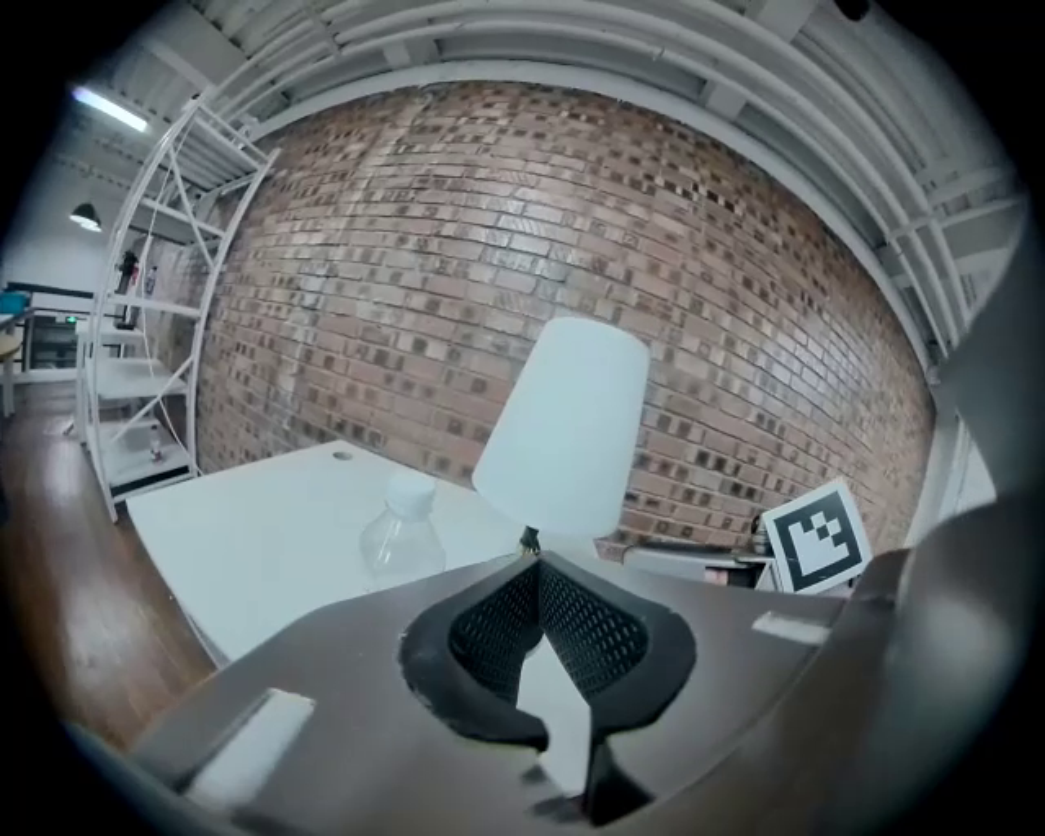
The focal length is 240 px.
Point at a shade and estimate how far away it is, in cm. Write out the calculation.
Position in the image: (565, 428)
Opposite edges: (539, 528), (586, 321)
Size in the image = sqrt((586 - 539)^2 + (528 - 321)^2) = 212 px
True size: about 17.1 cm
Depth = focal length * true size / size in the image = 240 * 17.1 / 212 = 19.4 cm
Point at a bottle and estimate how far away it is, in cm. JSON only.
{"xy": [399, 531], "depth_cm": 14.5}
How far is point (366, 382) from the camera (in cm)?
66.3
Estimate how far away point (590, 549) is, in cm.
55.3
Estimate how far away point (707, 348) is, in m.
0.62
